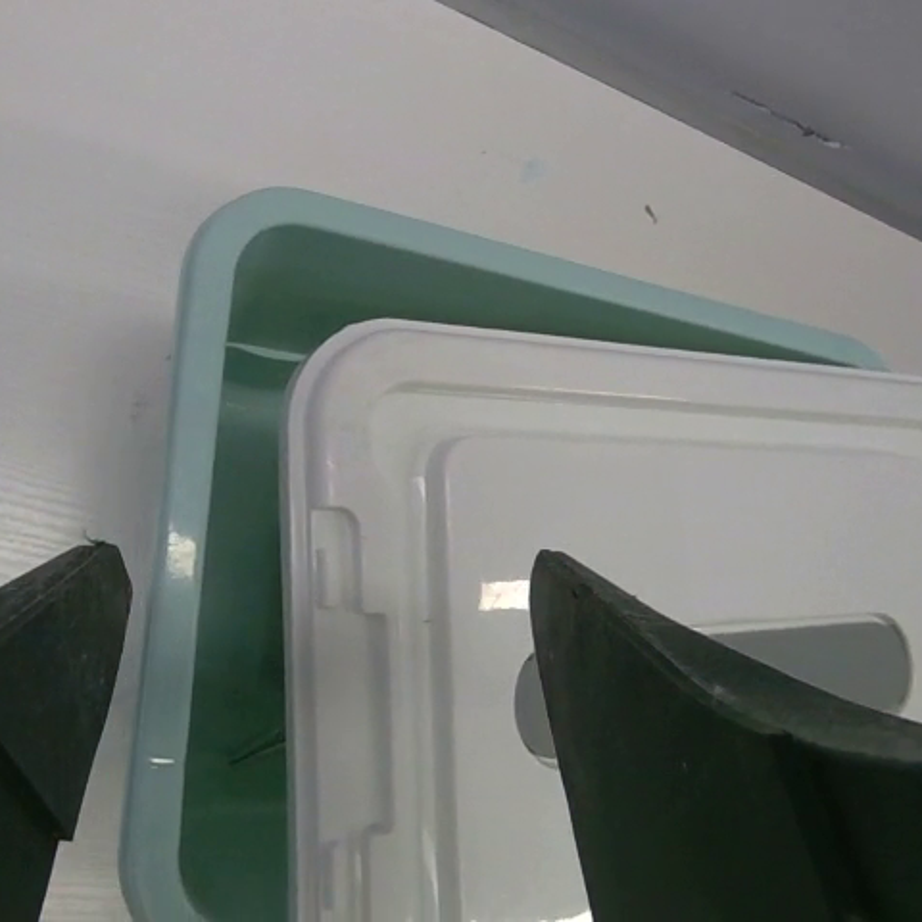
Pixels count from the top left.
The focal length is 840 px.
<question>For the lid at (767, 488), what's the left/right correction for the gripper? Use mm. Roughly is fine. Answer in a sentence.</question>
<answer>I'd say 148 mm to the right.</answer>
<question>Is the lid at (767, 488) beyond where the jaws end up after a 200 mm advance along their pointing direction? Write 1 for yes and 0 for no.</question>
<answer>0</answer>
